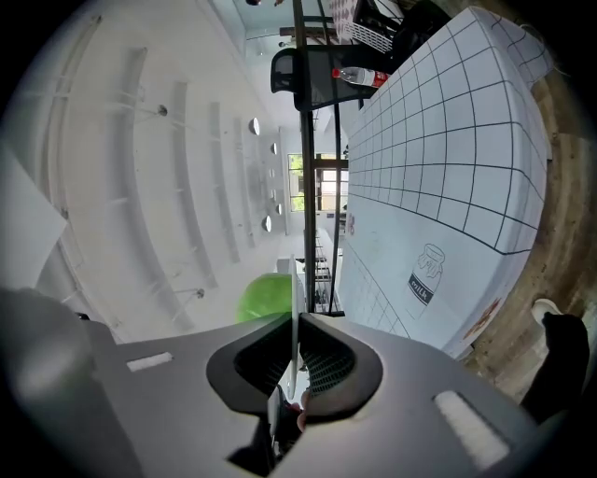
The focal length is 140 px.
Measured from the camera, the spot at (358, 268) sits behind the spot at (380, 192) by 0.24 m.
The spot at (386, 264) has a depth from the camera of 0.44 m.
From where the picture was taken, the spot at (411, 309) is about 0.30 m away.
